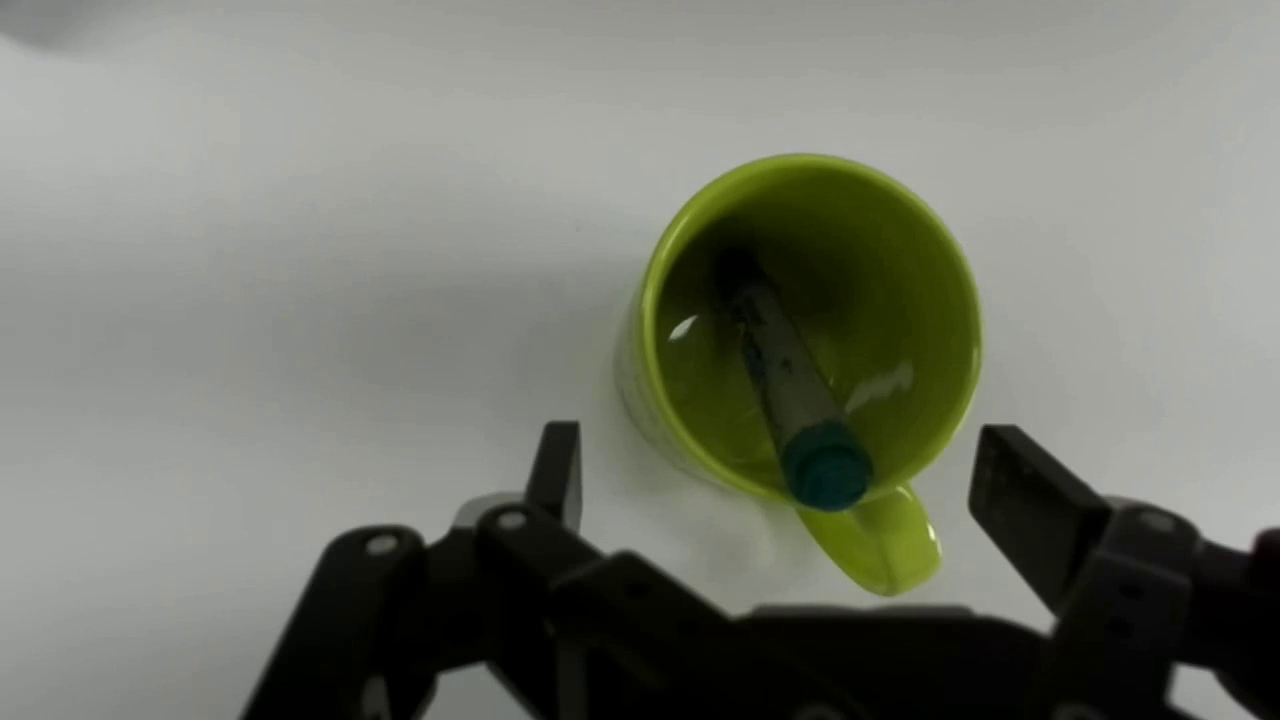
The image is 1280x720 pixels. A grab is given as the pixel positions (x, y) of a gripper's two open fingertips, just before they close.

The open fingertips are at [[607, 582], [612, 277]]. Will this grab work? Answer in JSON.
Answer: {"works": false, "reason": "finger_hits_object"}

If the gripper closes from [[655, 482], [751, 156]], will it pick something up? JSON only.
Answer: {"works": true}

